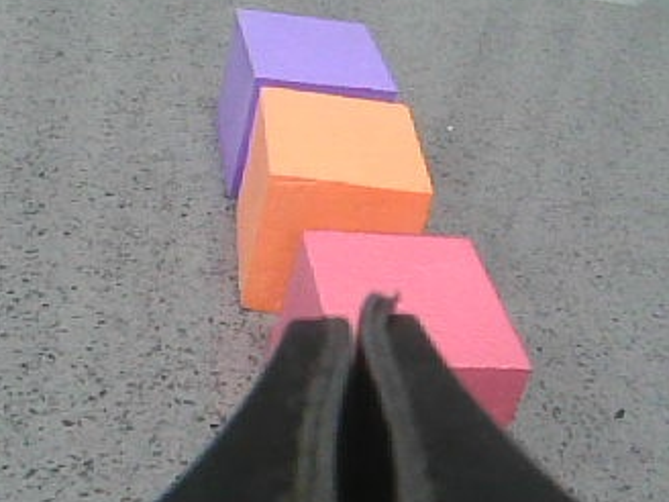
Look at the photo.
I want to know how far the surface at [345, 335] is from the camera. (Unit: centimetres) The distance between the lens and the surface at [345, 335] is 11.4 cm.
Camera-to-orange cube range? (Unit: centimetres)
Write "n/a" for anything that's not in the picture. The camera is separated from the orange cube by 34.1 cm.
